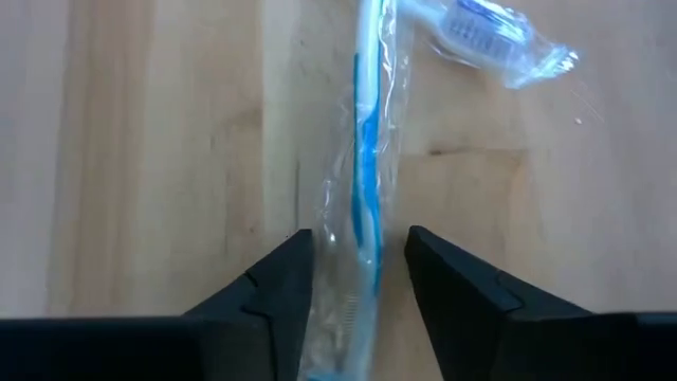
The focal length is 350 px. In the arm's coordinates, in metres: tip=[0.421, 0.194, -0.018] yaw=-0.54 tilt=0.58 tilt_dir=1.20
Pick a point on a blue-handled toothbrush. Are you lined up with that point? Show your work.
Blue-handled toothbrush: pixel (366, 181)
Going straight down, the gripper lands at: (370, 246)
Offset right in the picture ≈ -0.001 m
Offset up in the picture ≈ 0.015 m
Picture right, in the arm's axes = (cos(yaw), sin(yaw)) = (cos(-0.54), sin(-0.54)) = (0.858, -0.514)
Picture up, in the arm's axes = (-sin(yaw), cos(yaw)) = (0.514, 0.858)
Move = offset right × picture right + offset up × picture up = -0.001 × (0.858, -0.514) + 0.015 × (0.514, 0.858) = (0.007, 0.013) m
New position = tip + move = (0.421, 0.194) + (0.007, 0.013) = (0.428, 0.207) m
Length of the move = √(0.007² + 0.013²) = 0.015 m
Lined up (within 0.02 m)? 0.015 < 0.02, so yes
